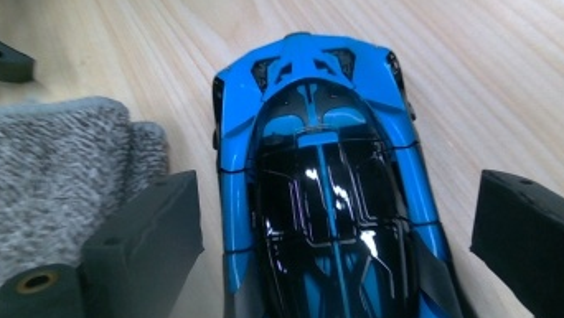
**Question:** Is it the cloth at (30, 185) or the car at (327, 200) that's farther from the camera?
**Answer:** the cloth

**Question:** Looking at this photo, is the spot at (495, 269) or the spot at (281, 172) farther from where the picture was taken?
**Answer:** the spot at (281, 172)

**Question:** Check whether the spot at (315, 68) lies at a greater depth than the spot at (531, 45). Answer yes or no.
**Answer:** no

**Question:** distance from camera to the spot at (198, 104)? (Unit: cm) Round it. Spell it out.
**Answer:** sixteen centimetres

**Question:** Which sits closer to the camera, the spot at (459, 98) or the spot at (10, 233), in this frame?
**Answer:** the spot at (10, 233)

**Question:** Give me the direct distance from the cloth at (30, 185) to the car at (327, 200). (Unit: cm) Round it. Spell it out.
**Answer:** ten centimetres

**Question:** Please determine how far apart the spot at (495, 269) and the spot at (10, 233) are. (Unit: cm) Round it. Spell it out.
**Answer:** fourteen centimetres

